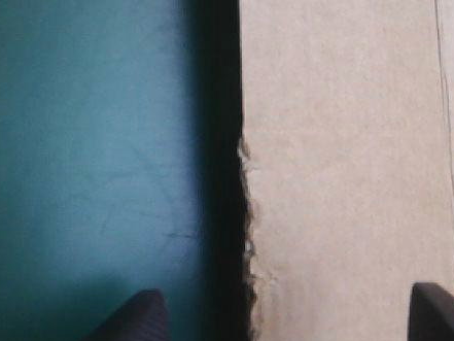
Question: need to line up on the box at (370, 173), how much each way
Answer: 1.1 inches to the right / 0.7 inches up

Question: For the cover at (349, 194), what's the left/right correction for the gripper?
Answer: 0.8 inches to the right

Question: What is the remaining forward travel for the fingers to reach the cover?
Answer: roughly 2.1 inches

